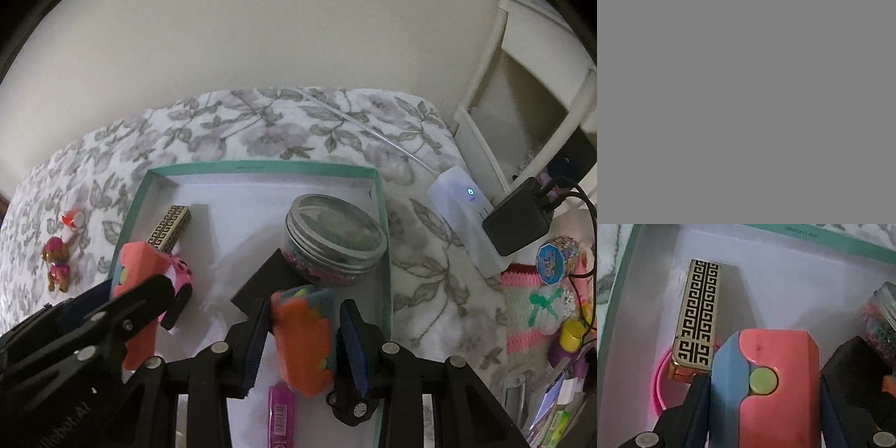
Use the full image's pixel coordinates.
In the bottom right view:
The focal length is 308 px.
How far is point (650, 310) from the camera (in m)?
0.183
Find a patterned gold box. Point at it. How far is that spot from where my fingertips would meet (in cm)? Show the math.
Where the fingertips would meet: pixel (761, 384), depth ≈ 13.1 cm
Patterned gold box: pixel (698, 318), depth ≈ 15.9 cm
Ahead = object depth − fingertip depth = 15.9 − 13.1 = 2.8 cm
Right of the fingertips ≈ -3.3 cm
Down from the fingertips ≈ -2.7 cm
Distance = √(ahead² + right² + down²) = √(2.8² + (-3.3)² + (-2.7)²) = 5.1 cm
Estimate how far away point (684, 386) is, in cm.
17.1
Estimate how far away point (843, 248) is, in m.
0.235
